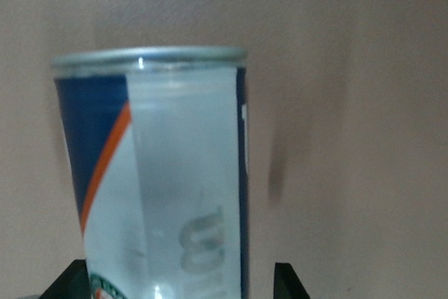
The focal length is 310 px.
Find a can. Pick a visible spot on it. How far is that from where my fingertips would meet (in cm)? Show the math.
Where the fingertips would meet: pixel (182, 280), depth: about 16.4 cm
Can: pixel (154, 116), depth: about 9.6 cm
Ahead = object depth - fingertip depth = 9.6 - 16.4 = -6.8 cm
Right of the fingertips: about -0.4 cm
Down from the fingertips: about -7.6 cm
Total distance = sqrt(ahead^2 + right^2 + down^2) = sqrt((-6.8)^2 + (-0.4)^2 + (-7.6)^2) = 10.2 cm
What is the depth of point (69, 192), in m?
0.177
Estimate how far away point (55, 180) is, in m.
0.174
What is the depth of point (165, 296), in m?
0.113
